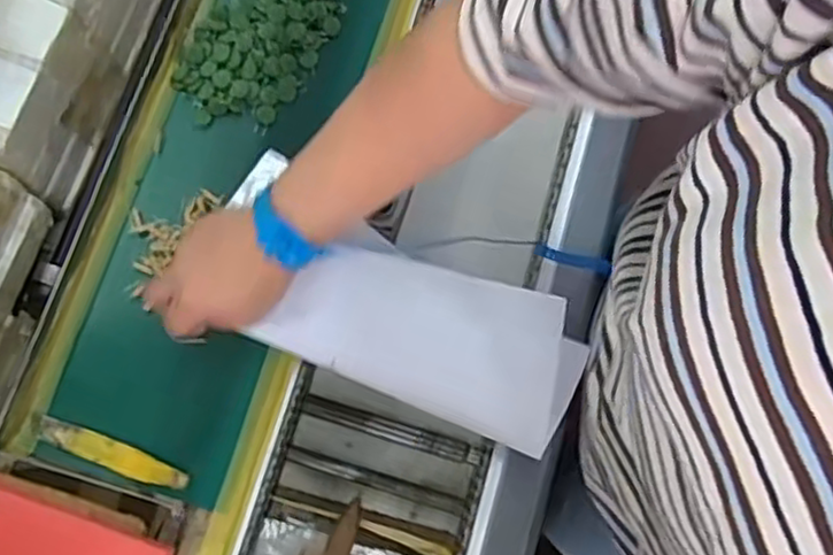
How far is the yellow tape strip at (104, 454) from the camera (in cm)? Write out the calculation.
Edges: (40, 424), (186, 487)
Actual span ≈ 12.3 cm
Span in pixels = √((186 - 40)² + (487 - 424)²) = 159 px
Focal length ≈ 780 px
Depth = focal length × actual span / span in pixels = 780 × 12.3 / 159 = 60.3 cm
